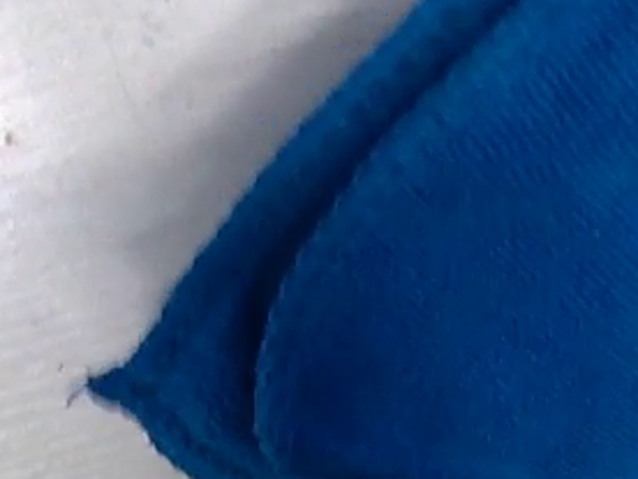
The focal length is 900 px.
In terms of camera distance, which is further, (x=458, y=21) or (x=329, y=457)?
(x=329, y=457)

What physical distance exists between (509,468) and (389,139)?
0.201 feet

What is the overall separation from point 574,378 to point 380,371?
0.031 meters

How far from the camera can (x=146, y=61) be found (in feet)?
0.347

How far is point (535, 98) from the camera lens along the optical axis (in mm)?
111

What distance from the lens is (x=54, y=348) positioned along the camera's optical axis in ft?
0.401

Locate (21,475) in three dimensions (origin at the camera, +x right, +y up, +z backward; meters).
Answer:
(-0.041, -0.033, -0.132)

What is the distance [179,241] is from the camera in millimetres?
117

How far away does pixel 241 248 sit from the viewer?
0.388 ft

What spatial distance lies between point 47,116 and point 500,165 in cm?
5.3

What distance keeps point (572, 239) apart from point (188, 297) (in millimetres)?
52

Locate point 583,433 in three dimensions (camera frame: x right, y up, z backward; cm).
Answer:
(4.3, -3.2, -14.1)

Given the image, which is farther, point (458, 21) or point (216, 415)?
point (216, 415)

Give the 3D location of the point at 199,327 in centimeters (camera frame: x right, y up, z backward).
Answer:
(-1.5, -1.2, -12.3)

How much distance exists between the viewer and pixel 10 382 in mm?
124

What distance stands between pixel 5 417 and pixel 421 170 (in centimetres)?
6.5

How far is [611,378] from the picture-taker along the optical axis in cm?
13.6

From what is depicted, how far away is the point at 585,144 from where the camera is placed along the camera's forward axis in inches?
4.55

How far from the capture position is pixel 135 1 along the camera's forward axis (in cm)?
10.3

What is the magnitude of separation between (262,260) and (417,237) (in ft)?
0.066
